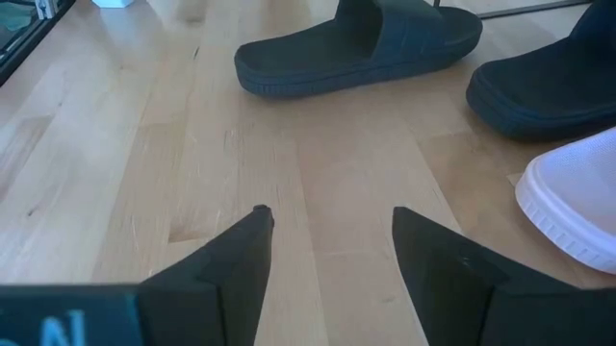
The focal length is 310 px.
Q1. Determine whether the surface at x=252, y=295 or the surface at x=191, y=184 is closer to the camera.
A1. Pretty sure it's the surface at x=252, y=295.

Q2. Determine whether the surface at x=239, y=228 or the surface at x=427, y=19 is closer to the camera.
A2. Pretty sure it's the surface at x=239, y=228.

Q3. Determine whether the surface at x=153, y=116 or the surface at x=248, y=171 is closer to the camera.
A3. Pretty sure it's the surface at x=248, y=171.

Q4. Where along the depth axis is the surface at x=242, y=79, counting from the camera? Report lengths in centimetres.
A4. It's 28.1 centimetres away.

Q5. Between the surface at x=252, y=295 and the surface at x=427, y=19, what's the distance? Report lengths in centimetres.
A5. roughly 28.0 centimetres

